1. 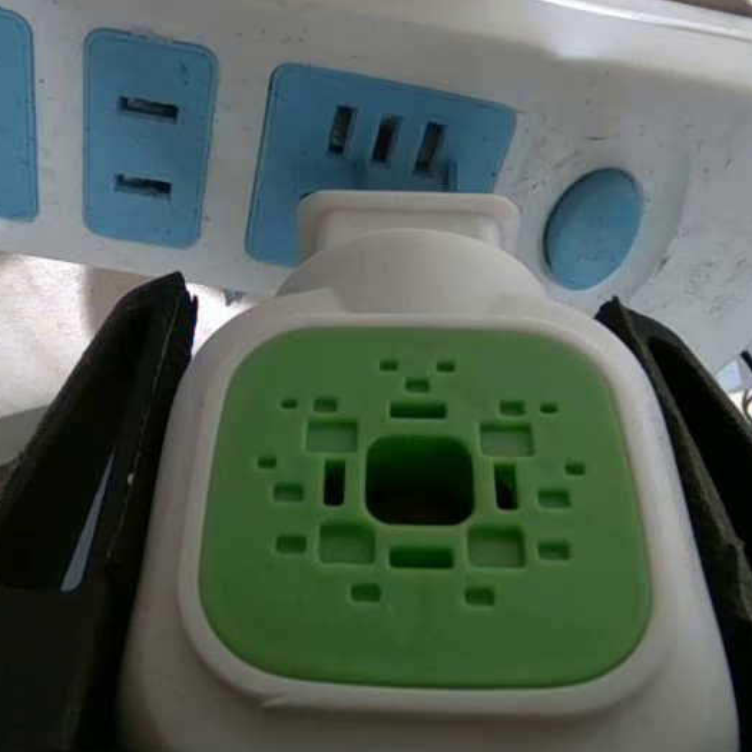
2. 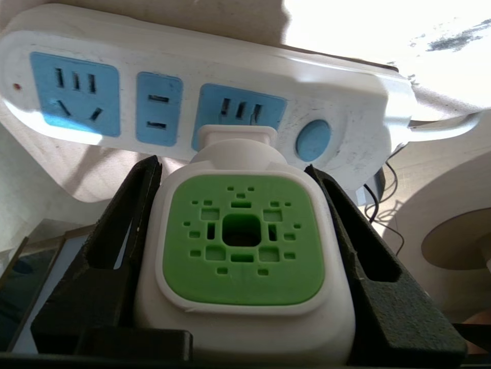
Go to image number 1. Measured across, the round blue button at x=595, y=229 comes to 15 millimeters.
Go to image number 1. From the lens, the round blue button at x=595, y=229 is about 150 millimeters away.
